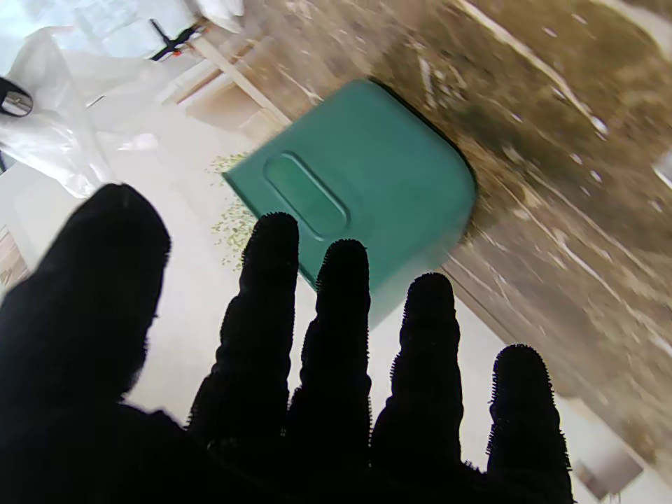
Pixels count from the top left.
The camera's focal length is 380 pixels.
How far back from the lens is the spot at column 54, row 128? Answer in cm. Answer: The depth is 25.6 cm.
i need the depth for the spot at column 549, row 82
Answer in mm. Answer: 186 mm or so.
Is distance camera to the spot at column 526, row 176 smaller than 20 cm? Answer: no
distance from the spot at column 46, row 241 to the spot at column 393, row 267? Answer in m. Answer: It comes to 0.956 m.
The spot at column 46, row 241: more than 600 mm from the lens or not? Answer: yes
